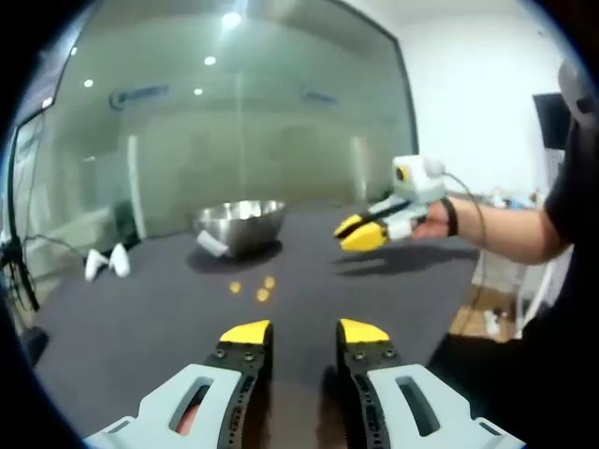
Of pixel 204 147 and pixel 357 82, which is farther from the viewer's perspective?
pixel 357 82

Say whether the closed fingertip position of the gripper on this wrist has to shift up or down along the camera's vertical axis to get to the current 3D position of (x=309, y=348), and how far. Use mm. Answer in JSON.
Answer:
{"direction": "down", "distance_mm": 60}

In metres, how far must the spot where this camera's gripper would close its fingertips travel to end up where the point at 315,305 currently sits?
0.106

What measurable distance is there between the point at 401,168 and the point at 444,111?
4.269ft

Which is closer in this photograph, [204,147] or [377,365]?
[377,365]

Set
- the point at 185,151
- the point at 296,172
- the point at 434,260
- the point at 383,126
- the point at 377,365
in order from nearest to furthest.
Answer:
the point at 377,365
the point at 434,260
the point at 185,151
the point at 296,172
the point at 383,126

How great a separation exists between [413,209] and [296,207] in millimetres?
619

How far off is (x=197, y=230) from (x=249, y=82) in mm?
664

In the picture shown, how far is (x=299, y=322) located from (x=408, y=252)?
24.8 centimetres

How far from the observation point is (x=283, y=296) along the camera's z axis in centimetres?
24.1

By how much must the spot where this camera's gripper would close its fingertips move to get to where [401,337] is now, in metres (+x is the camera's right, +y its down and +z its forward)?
(0.095, 0.055, 0.030)

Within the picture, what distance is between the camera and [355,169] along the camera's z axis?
988mm

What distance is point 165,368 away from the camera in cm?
11.4

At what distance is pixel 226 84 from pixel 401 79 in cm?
126.6

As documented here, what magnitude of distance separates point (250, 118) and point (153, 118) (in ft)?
1.246

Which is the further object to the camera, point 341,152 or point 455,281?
point 341,152

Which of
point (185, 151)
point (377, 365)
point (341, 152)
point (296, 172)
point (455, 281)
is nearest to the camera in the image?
point (377, 365)

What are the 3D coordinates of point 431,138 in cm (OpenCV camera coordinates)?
(91.3, -64.3, 112.2)

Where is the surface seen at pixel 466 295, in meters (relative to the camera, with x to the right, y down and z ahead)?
(0.212, 0.089, 0.187)

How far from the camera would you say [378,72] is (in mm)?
930

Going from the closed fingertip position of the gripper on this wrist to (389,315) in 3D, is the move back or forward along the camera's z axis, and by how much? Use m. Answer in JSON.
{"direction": "forward", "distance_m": 0.063}

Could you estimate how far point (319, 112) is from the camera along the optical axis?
2.661ft

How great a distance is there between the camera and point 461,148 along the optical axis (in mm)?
955

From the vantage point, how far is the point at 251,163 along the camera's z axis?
0.715m

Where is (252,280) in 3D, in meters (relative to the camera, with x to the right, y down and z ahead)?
(-0.081, 0.079, 0.284)

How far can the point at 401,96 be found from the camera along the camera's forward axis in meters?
1.083

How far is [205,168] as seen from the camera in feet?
2.060
